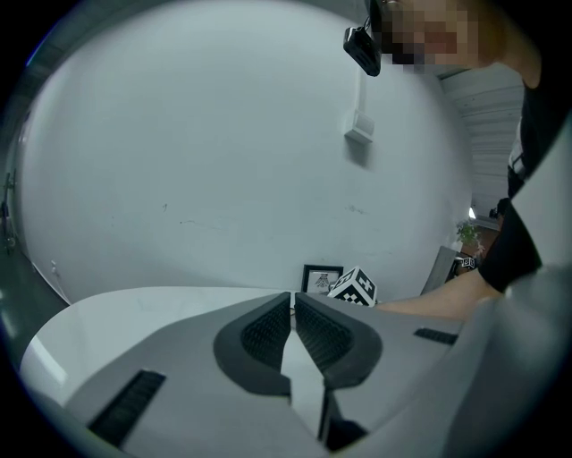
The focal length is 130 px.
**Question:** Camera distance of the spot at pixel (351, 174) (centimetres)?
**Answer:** about 40 cm

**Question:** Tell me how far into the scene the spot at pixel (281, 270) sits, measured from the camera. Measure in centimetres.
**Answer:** about 42 cm

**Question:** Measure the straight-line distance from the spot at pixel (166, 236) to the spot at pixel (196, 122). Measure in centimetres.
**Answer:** about 34 cm

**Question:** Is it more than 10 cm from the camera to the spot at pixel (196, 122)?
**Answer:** yes

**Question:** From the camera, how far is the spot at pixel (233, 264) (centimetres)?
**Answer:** about 39 cm

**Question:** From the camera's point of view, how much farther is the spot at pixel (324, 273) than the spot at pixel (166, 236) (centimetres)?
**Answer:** about 12 cm

